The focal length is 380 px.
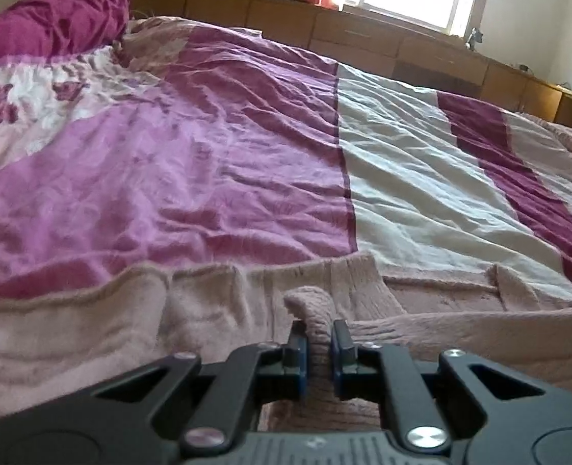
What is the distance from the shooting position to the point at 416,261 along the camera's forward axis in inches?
14.42

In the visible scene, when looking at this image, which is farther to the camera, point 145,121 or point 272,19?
point 272,19

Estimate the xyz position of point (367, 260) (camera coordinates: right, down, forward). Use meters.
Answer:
(0.070, 0.024, 0.323)

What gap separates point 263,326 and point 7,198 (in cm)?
30.4

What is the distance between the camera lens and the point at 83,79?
0.710m

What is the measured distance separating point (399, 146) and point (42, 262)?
59.2 cm

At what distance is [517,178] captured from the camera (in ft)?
2.152

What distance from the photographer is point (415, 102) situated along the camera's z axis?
859 millimetres

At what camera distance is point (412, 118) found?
790mm

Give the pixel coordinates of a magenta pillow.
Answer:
(31, 28)

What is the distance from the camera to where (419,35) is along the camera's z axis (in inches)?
78.10

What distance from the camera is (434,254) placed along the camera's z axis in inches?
14.98

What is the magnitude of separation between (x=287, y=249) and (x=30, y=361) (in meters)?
0.235

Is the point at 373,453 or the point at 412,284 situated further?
the point at 412,284

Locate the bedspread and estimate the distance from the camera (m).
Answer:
(234, 151), 0.519 m

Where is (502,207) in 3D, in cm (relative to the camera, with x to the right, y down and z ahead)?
(33.4, -3.9, 51.9)

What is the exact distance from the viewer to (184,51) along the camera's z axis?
0.902 m

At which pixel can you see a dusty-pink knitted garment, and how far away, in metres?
[56, 329], 0.208 metres

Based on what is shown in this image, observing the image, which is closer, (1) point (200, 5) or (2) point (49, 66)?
(2) point (49, 66)

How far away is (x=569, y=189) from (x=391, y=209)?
557 mm
